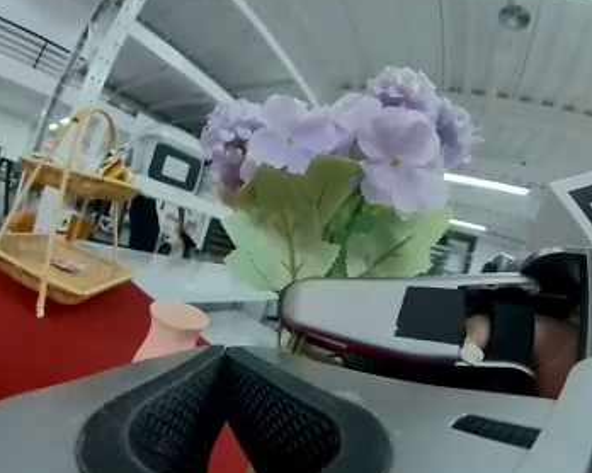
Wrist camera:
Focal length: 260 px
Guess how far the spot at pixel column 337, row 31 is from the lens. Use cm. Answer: 195.3 cm.
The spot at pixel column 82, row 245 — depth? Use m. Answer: 0.836 m.
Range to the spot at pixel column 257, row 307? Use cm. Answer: 238.6 cm.
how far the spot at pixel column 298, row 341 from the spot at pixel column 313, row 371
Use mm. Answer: 28 mm.
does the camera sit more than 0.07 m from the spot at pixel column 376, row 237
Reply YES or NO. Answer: YES.
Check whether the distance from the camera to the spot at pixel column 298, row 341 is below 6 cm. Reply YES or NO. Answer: NO.
